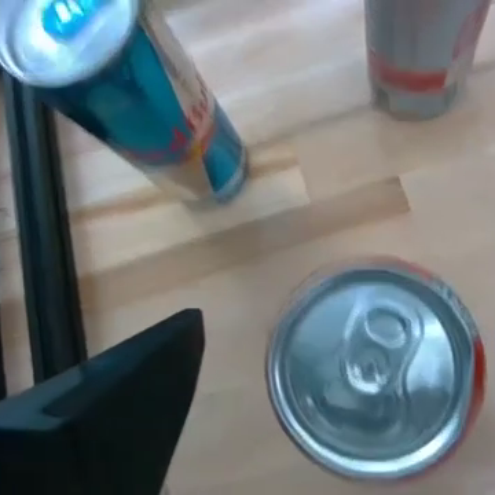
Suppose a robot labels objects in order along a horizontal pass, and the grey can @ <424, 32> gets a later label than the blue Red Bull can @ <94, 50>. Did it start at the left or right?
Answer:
left
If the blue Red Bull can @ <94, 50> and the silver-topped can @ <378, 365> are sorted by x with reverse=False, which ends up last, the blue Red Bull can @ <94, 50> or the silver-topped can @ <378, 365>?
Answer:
the silver-topped can
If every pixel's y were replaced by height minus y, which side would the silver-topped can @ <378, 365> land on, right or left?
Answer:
right
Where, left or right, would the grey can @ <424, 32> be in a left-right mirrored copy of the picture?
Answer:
left
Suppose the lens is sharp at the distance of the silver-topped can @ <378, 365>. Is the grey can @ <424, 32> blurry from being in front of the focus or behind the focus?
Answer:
behind the focus
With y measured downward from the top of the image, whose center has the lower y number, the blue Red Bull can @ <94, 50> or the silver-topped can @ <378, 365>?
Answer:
the blue Red Bull can
